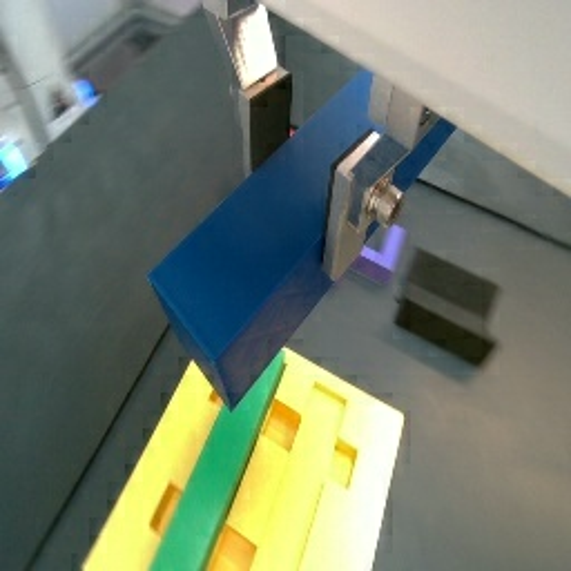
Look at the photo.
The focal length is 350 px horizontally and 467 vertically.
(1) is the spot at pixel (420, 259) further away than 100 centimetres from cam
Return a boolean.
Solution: false
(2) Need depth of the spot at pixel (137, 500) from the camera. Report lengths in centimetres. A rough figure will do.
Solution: 33 centimetres
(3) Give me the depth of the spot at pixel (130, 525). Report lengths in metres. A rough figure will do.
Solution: 0.32 metres
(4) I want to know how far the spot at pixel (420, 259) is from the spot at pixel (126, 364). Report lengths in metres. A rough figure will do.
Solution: 0.41 metres
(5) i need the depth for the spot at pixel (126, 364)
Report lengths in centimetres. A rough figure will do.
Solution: 42 centimetres
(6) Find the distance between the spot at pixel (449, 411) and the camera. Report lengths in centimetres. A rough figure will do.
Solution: 43 centimetres
